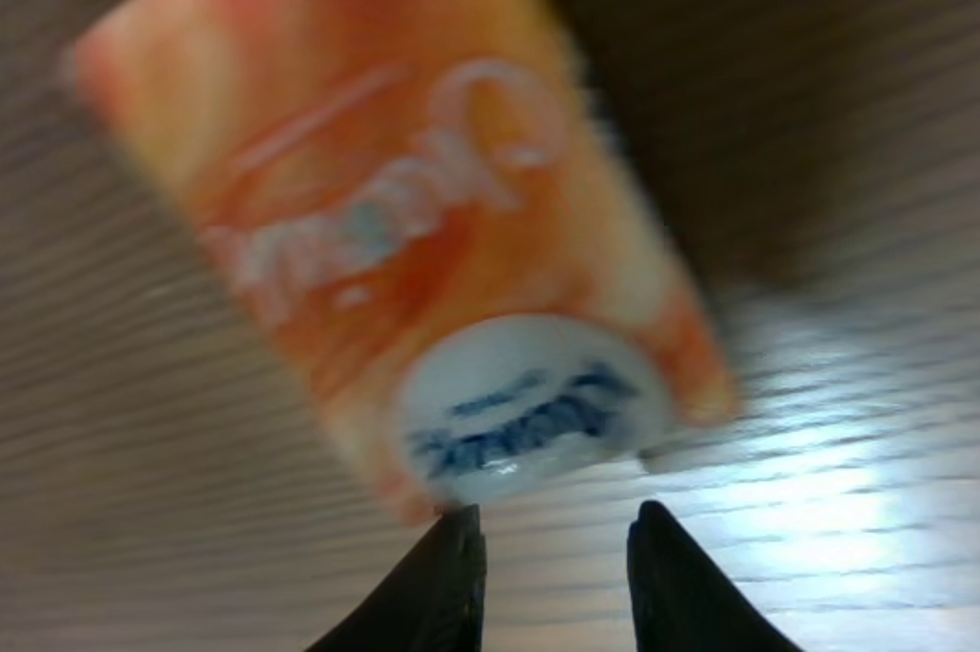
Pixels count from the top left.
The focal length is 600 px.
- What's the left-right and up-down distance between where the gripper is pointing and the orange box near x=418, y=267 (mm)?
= 15 to the left, then 46 up
